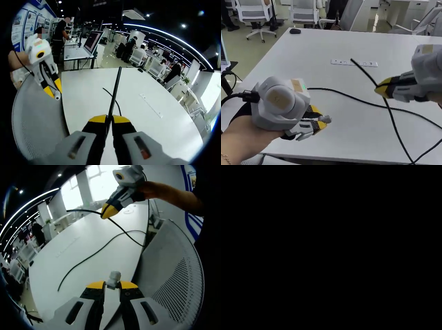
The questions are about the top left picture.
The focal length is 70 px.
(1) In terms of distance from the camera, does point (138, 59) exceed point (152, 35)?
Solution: no
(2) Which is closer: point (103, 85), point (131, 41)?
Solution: point (103, 85)
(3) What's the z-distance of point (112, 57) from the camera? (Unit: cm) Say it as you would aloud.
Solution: three hundred sixty-five centimetres
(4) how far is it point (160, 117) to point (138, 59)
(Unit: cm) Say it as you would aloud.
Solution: two hundred forty-four centimetres
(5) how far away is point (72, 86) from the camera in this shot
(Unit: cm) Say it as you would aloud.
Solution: forty-seven centimetres
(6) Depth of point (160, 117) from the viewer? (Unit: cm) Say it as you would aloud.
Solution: forty-three centimetres
